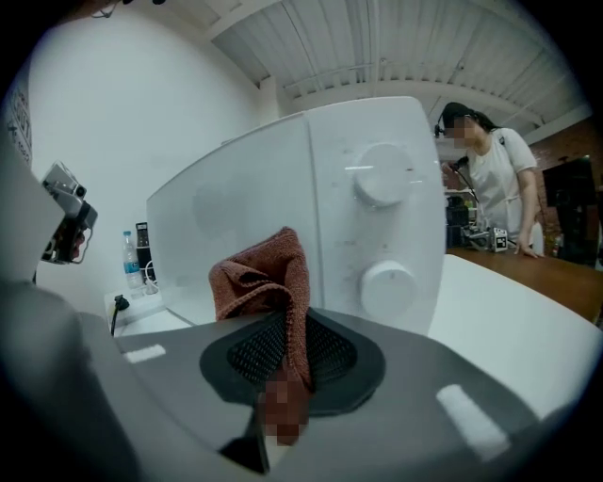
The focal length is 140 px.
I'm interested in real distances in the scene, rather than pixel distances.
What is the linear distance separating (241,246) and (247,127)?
1556mm

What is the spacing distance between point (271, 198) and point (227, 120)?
53.10 inches

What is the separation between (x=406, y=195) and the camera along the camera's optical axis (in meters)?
0.08

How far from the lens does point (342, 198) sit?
0.10 meters

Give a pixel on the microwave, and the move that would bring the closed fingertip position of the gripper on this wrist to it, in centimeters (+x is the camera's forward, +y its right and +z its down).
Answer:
(284,199), offset (0.3, -0.6, -8.4)

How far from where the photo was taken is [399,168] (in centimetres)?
7.8

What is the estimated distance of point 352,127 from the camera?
0.286ft

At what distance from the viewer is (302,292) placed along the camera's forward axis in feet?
0.32

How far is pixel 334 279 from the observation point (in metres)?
0.10

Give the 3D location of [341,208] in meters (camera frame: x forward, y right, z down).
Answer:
(0.095, 0.028, -0.020)

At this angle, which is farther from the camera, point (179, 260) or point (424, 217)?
point (179, 260)

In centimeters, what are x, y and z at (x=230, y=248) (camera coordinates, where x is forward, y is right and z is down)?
(13.6, -7.1, 1.0)

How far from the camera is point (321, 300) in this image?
0.11 metres

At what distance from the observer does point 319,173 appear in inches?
3.89

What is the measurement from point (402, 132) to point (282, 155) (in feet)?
0.31

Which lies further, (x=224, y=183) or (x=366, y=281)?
(x=224, y=183)

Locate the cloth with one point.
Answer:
(268, 278)

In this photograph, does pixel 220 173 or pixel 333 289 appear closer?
pixel 333 289

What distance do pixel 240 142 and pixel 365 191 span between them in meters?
0.13
